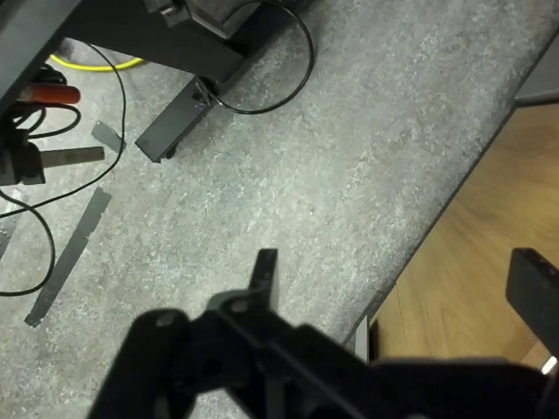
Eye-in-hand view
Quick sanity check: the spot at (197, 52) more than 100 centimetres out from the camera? no
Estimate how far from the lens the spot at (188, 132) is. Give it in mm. 1075
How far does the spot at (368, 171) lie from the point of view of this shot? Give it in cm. 103.8
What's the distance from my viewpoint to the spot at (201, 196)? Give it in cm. 114.3
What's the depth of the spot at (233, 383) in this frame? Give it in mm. 117
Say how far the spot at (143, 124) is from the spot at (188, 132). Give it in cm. 14.1
